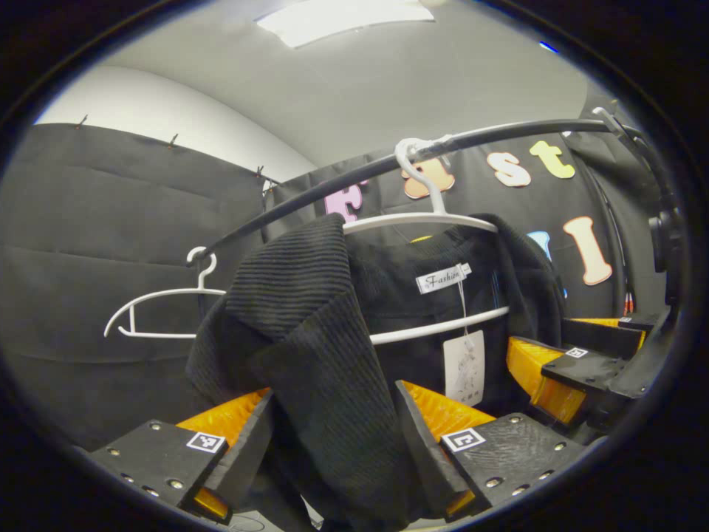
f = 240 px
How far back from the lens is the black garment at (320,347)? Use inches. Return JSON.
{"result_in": 4.3}
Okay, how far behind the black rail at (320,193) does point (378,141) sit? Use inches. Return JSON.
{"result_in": 91.2}
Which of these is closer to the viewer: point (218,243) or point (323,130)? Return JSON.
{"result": "point (218,243)"}
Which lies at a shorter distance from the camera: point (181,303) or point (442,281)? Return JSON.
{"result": "point (442,281)"}
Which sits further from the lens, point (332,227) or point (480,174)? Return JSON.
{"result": "point (480,174)"}
